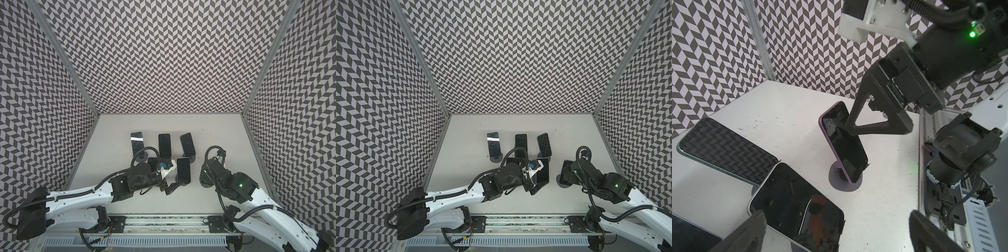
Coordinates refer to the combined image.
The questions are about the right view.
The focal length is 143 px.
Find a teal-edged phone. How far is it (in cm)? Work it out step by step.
Pixel: (728, 147)
Opposite edges: (718, 169), (739, 135)
Size in the image = √((739 - 718)² + (169 - 135)²) = 40 px
True size ≈ 6.5 cm
Depth = focal length · true size / size in the image = 143 · 6.5 / 40 = 23.2 cm
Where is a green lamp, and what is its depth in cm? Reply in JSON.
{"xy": [972, 34], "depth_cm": 11.1}
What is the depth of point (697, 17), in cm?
45.4
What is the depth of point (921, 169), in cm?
36.3
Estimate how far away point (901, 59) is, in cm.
12.2
